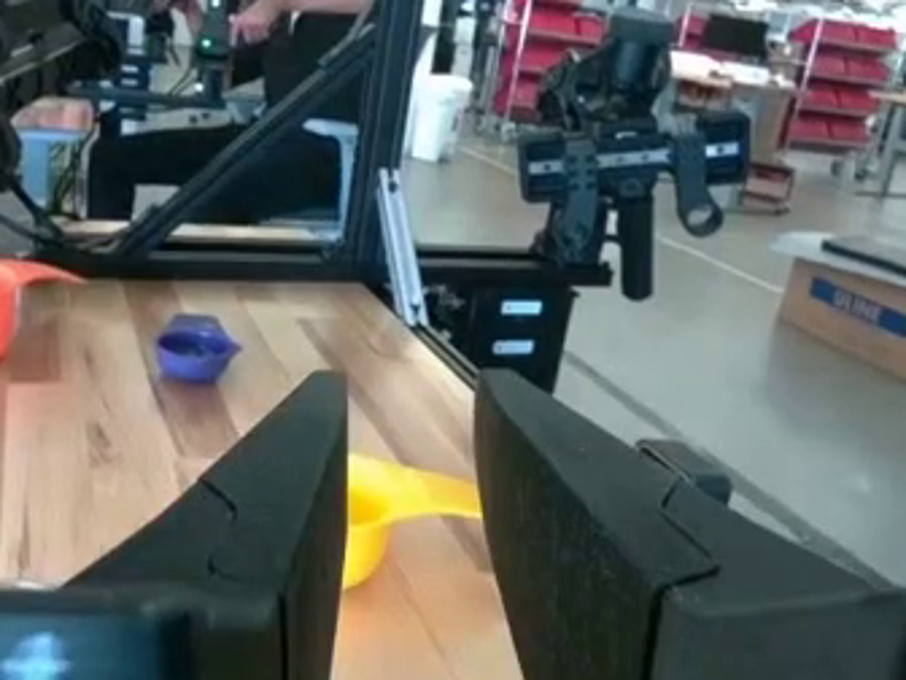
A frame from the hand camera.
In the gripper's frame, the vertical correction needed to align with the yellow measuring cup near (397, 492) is 0.188 metres down.
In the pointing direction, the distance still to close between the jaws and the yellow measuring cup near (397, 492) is 0.255 metres.
